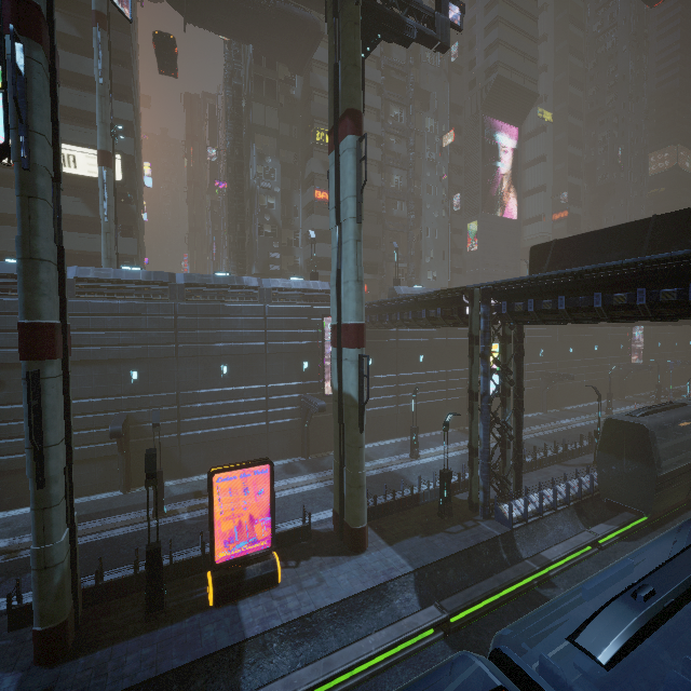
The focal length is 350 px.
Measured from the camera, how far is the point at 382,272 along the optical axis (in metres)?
45.6

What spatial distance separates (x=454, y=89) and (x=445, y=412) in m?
49.2

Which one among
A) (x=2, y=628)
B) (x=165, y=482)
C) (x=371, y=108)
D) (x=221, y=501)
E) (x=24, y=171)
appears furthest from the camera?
(x=371, y=108)

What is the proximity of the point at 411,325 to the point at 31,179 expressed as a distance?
19.8 meters

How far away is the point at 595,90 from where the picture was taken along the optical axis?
7912 centimetres

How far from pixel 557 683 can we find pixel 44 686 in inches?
520

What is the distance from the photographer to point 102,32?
75.3 ft

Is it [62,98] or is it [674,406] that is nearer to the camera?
[674,406]

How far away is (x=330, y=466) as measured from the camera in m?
25.3

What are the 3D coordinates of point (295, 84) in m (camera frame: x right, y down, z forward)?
(-5.73, -29.74, 39.41)

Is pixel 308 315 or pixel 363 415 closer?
pixel 363 415

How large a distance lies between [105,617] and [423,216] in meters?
49.5

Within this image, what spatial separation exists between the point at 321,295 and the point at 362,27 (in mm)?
16723

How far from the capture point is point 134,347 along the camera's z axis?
21969 mm

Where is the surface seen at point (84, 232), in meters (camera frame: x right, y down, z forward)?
(-23.44, -10.14, 31.06)

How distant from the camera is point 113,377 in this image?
71.1ft

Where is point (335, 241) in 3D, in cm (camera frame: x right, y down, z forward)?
(-48, -484, 1605)

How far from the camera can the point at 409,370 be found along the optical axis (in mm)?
32375

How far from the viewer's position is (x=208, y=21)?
1235 inches

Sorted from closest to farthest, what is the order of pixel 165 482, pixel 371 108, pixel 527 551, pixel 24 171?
pixel 24 171 → pixel 527 551 → pixel 165 482 → pixel 371 108

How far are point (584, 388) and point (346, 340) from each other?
1752 inches

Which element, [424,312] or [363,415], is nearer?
[363,415]

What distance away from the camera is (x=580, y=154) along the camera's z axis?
238ft
